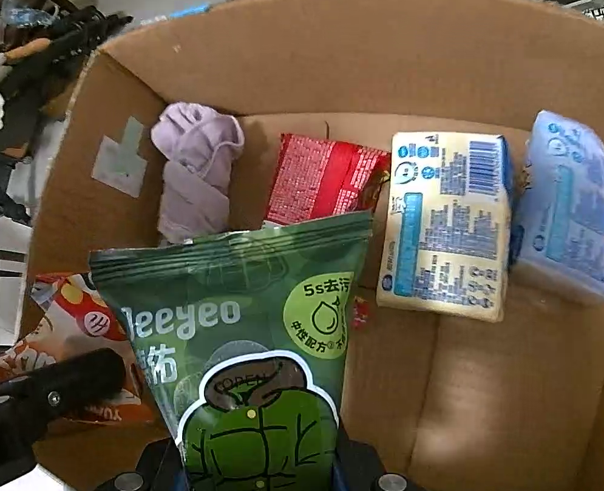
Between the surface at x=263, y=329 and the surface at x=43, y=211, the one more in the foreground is the surface at x=263, y=329.
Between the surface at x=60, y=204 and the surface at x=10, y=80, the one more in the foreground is the surface at x=60, y=204.
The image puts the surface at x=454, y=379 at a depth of 19.1 centimeters.
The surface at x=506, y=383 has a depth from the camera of 18.2 centimeters.
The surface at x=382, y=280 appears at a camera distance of 18.2 centimeters.
